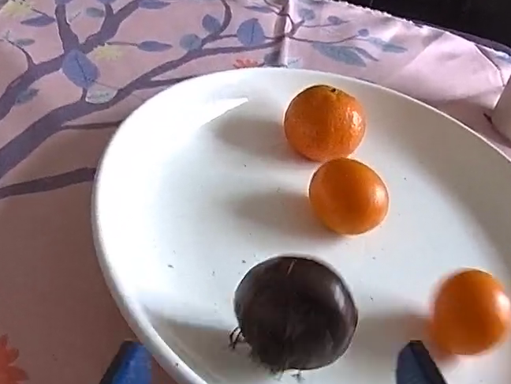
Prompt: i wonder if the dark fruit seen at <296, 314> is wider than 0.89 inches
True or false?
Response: True

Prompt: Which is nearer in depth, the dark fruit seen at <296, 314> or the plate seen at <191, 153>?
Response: dark fruit

